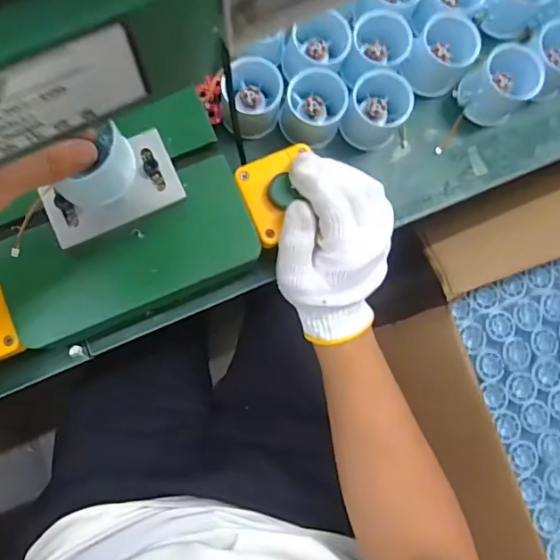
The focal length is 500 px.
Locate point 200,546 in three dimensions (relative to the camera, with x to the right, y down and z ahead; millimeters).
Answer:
(-72, 232, 450)

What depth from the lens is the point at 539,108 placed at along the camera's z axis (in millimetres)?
487

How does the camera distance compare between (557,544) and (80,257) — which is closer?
(80,257)

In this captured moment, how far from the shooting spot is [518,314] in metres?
0.971

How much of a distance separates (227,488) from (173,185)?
0.320 m

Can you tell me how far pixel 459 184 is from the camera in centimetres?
47.3

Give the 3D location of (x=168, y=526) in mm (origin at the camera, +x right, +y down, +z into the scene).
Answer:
(-105, 226, 469)

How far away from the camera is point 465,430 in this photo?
0.720 m

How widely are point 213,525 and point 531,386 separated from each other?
71.7cm

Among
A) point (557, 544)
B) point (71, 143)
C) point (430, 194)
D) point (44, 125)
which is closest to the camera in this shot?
point (44, 125)

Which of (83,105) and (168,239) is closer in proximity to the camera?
(83,105)

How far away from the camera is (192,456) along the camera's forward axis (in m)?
0.573

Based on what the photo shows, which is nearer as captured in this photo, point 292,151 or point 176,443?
point 292,151

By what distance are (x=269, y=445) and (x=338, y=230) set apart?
28.4cm

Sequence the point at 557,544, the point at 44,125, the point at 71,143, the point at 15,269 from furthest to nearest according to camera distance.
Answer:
the point at 557,544 > the point at 15,269 > the point at 71,143 > the point at 44,125

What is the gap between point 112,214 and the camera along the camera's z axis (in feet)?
1.205

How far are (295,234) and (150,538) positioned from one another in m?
0.310

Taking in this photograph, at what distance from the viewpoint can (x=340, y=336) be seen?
435 mm

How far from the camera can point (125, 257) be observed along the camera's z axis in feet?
1.222

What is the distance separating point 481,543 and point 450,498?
12.81 inches

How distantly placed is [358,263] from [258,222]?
0.083 meters

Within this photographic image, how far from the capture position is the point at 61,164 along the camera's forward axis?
10.05 inches

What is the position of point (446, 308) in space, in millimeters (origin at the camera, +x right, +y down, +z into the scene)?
(244, 39, 765)
